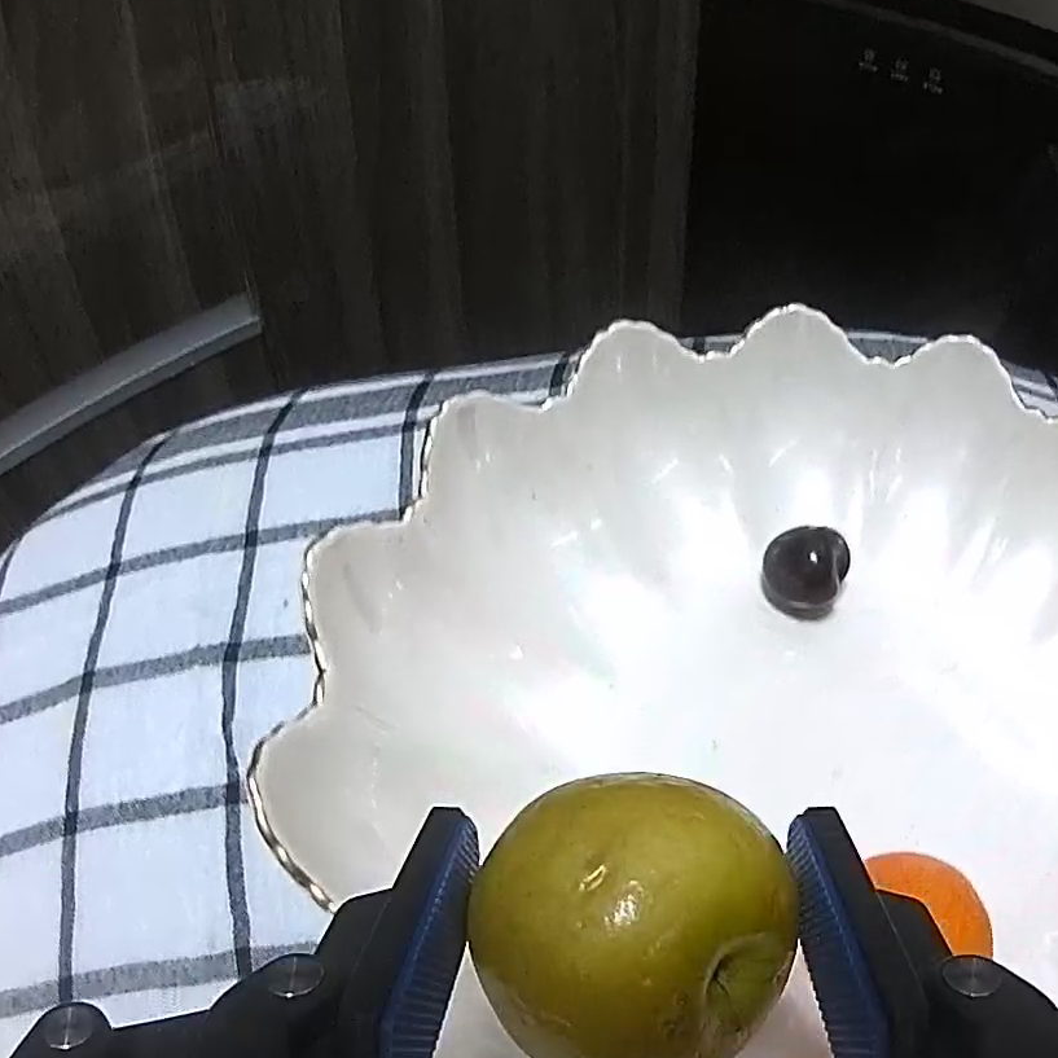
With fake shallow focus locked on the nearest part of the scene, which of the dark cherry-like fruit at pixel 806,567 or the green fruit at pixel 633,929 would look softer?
the dark cherry-like fruit

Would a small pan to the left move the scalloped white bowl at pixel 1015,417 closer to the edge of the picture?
yes

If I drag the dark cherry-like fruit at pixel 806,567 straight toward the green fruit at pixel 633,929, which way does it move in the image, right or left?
left

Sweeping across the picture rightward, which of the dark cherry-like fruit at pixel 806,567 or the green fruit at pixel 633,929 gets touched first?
the green fruit

